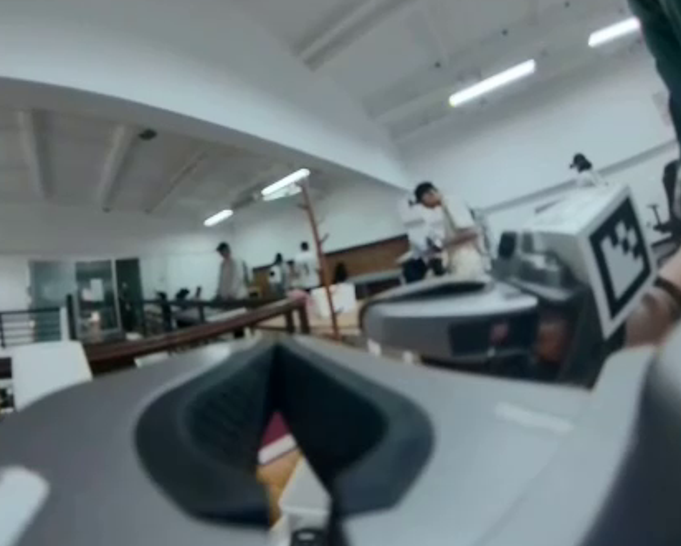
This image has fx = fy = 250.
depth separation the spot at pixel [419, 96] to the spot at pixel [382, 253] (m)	1.34
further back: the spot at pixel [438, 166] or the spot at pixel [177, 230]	spot at pixel [177, 230]
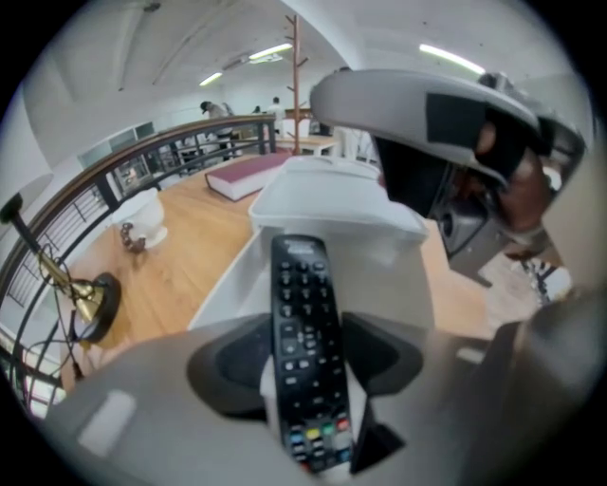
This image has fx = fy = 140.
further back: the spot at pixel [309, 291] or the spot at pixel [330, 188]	spot at pixel [330, 188]
